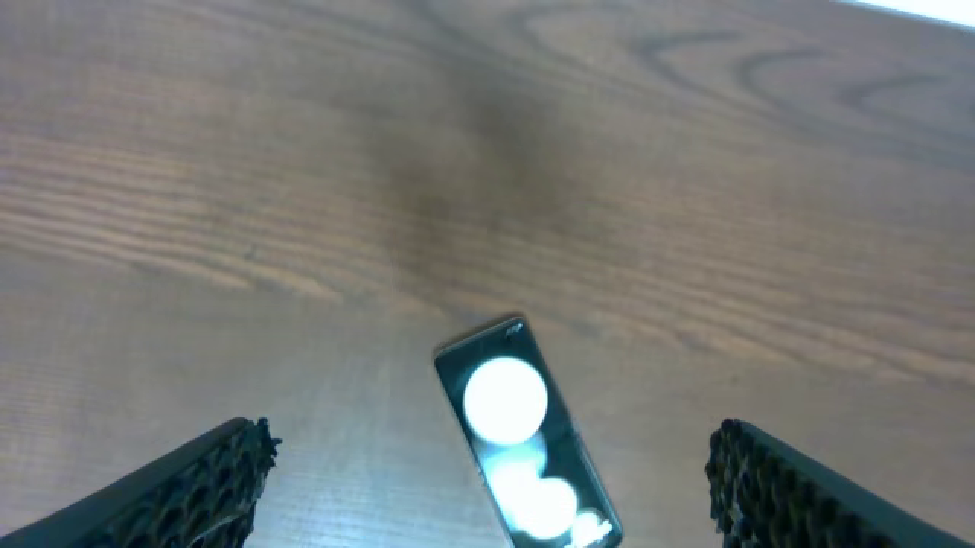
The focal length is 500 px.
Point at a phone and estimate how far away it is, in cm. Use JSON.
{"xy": [556, 515], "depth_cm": 32.0}
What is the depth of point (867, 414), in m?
0.373
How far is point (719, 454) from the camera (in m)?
0.100
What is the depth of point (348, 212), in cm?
35.1
